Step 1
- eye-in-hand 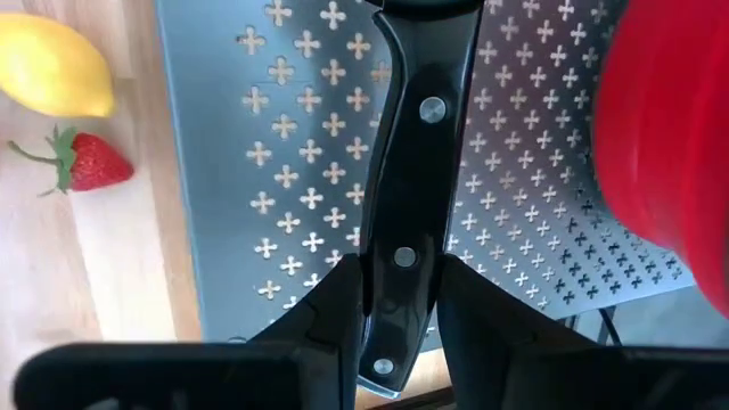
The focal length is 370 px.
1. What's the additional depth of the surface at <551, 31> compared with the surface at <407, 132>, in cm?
4.7 cm
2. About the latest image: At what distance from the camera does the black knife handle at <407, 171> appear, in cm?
8.4 cm
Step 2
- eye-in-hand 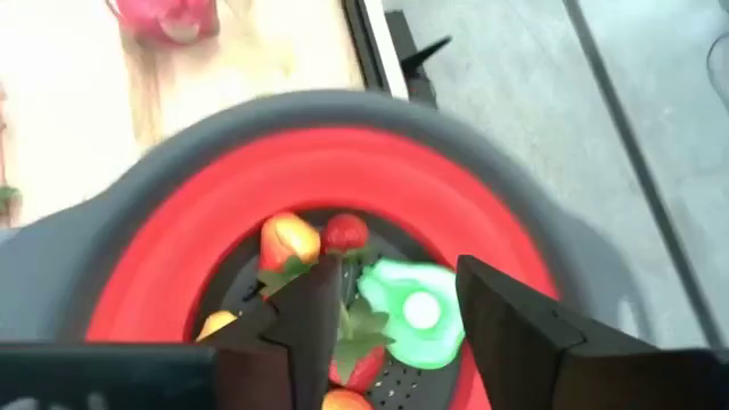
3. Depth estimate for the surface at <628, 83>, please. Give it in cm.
163.6 cm
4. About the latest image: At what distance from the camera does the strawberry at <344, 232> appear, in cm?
19.1 cm
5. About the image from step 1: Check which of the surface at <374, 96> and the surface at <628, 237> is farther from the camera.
The surface at <628, 237>
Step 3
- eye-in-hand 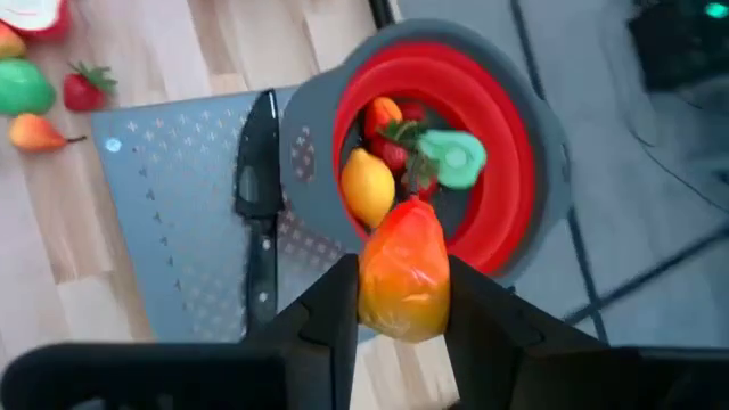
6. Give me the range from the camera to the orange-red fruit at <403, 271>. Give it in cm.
9.2 cm
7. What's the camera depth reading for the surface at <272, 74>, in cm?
43.3 cm
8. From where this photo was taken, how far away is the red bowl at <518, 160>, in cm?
32.0 cm
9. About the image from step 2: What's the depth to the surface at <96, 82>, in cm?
33.7 cm
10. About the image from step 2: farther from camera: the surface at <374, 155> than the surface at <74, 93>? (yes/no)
No
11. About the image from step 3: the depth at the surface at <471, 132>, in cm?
33.3 cm
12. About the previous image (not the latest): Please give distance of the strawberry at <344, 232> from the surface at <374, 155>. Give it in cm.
4.6 cm
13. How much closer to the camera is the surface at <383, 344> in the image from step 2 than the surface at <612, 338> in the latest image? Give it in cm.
170.4 cm
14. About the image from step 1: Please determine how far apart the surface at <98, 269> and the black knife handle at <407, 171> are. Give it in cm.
23.7 cm
